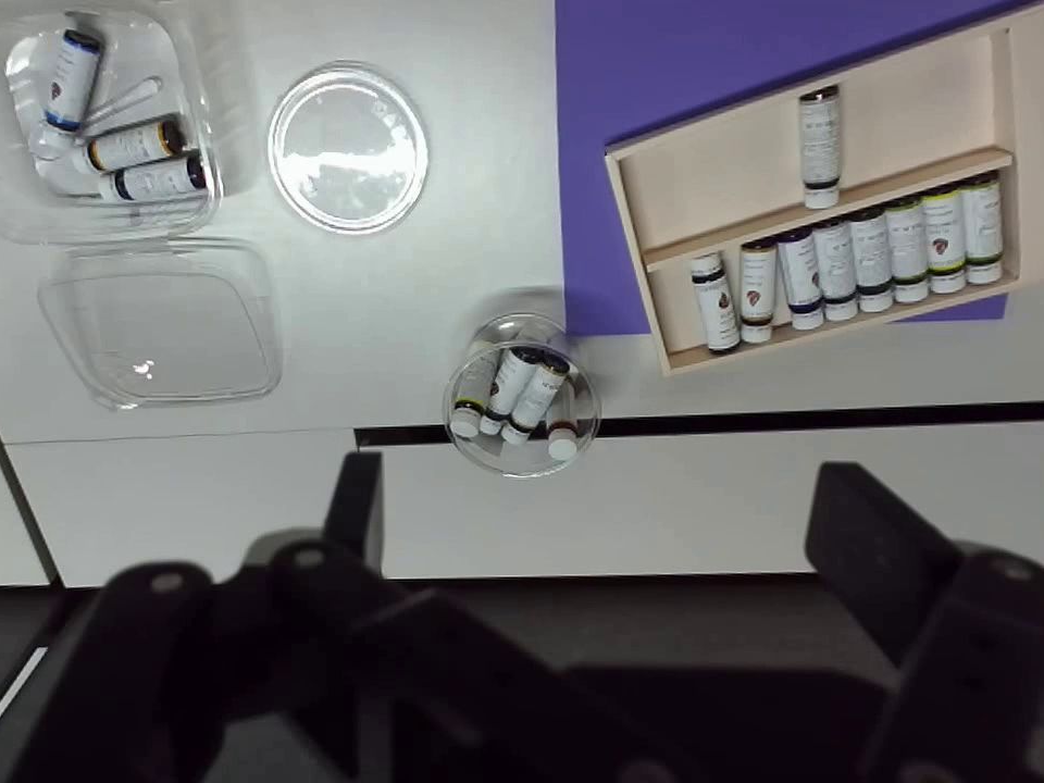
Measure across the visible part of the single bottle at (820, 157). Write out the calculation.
Actual size: about 7.8 cm
Endpoints: (820, 89), (820, 208)
Size in the image = 208 - 89 = 119 px
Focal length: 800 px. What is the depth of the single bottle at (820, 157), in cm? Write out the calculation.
Depth = focal length * actual size / size in the image = 800 * 7.8 / 119 = 52.4 cm
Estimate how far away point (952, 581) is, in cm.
11.4
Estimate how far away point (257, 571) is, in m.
0.118
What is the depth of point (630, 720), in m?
0.077
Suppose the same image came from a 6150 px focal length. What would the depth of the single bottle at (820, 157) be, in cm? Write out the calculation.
Depth = focal length * actual size / size in the image = 6150 * 7.8 / 119 = 403.1 cm
